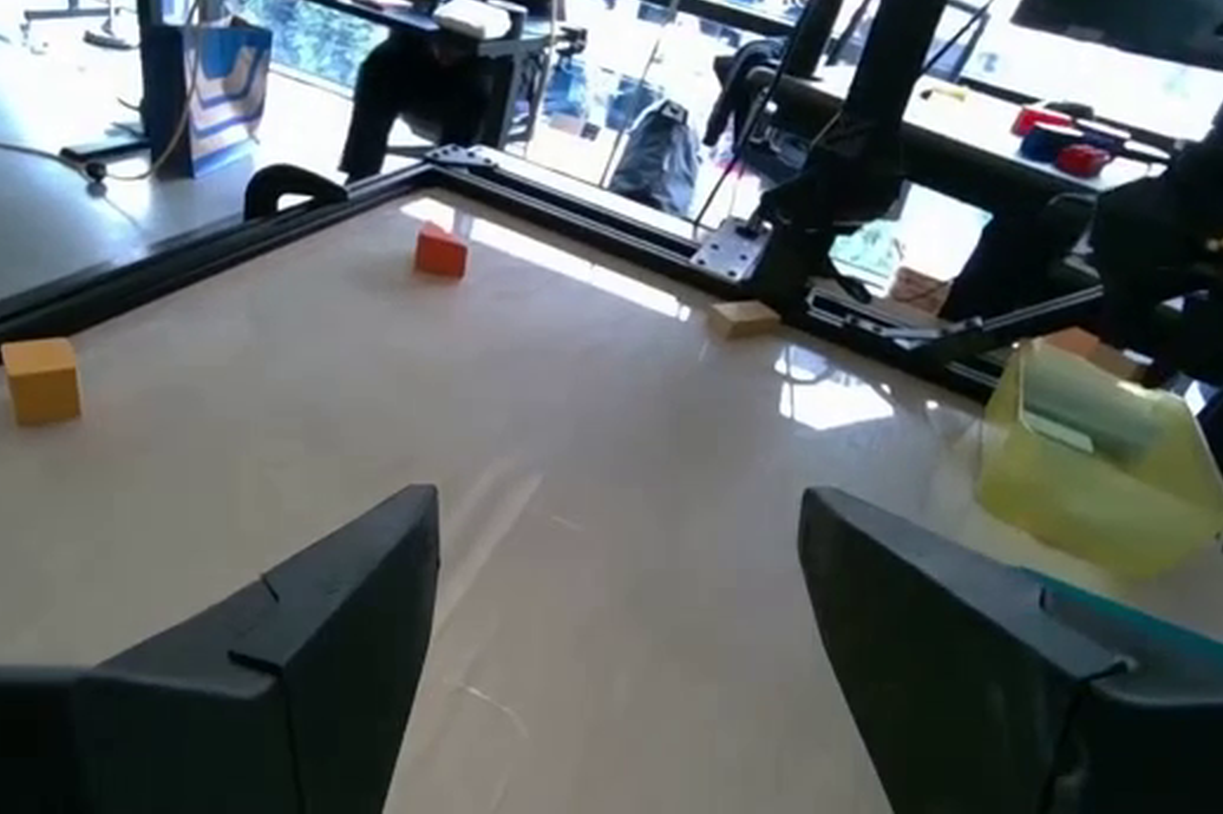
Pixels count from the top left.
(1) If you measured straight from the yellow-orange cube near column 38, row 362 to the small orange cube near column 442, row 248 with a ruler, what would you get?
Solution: ~315mm
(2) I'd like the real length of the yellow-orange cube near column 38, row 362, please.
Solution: ~42mm
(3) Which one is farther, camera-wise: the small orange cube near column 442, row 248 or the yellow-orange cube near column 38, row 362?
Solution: the small orange cube
